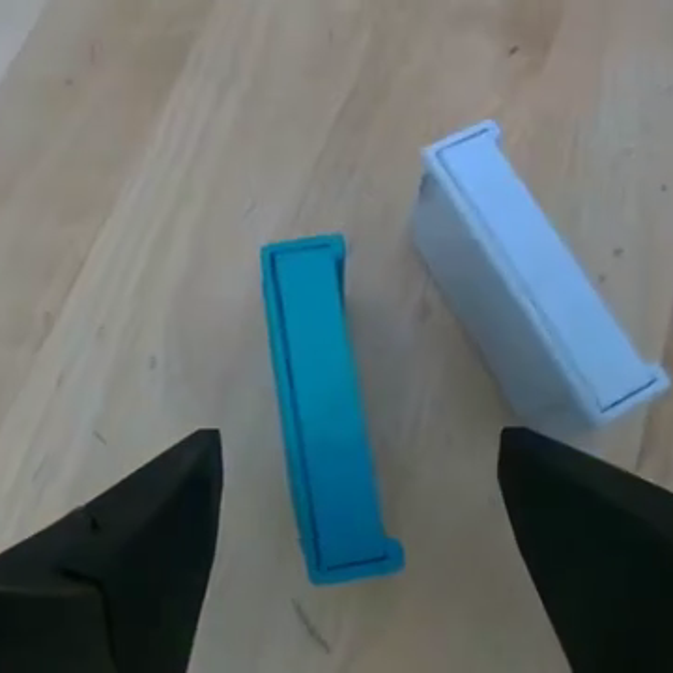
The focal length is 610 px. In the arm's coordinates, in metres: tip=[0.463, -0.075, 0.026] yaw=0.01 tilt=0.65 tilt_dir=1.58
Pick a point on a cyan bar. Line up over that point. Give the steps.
Cyan bar: at (326, 412)
Where the gripper would land: (358, 449)
Error right in the image ~ -0.006 m
Error up in the image ~ 0.006 m
Image right, in the arm's axes = (cos(yaw), sin(yaw)) = (cos(0.01), sin(0.01)) = (1.000, 0.010)
Image up, in the arm's axes = (-sin(yaw), cos(yaw)) = (-0.010, 1.000)
Move = error right * image right + error up * image up = -0.006 * (1.000, 0.010) + 0.006 * (-0.010, 1.000) = (-0.006, 0.006) m
New position = tip + move = (0.463, -0.075) + (-0.006, 0.006) = (0.457, -0.069) m
Distance to move = sqrt((-0.006)**2 + 0.006**2) = 0.008 m
Lined up to begin with (within 0.02 m)? 0.008 < 0.02, so yes
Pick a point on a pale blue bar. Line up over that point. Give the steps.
Pale blue bar: at (535, 307)
Where the gripper would land: (358, 449)
Error right in the image ~ 0.030 m
Error up in the image ~ 0.024 m
Image right, in the arm's axes = (cos(yaw), sin(yaw)) = (cos(0.01), sin(0.01)) = (1.000, 0.010)
Image up, in the arm's axes = (-sin(yaw), cos(yaw)) = (-0.010, 1.000)
Move = error right * image right + error up * image up = 0.030 * (1.000, 0.010) + 0.024 * (-0.010, 1.000) = (0.030, 0.024) m
New position = tip + move = (0.463, -0.075) + (0.030, 0.024) = (0.493, -0.051) m
Distance to move = sqrt(0.030**2 + 0.024**2) = 0.038 m
Lined up to begin with (within 0.02 m)? 0.038 >= 0.02, so no
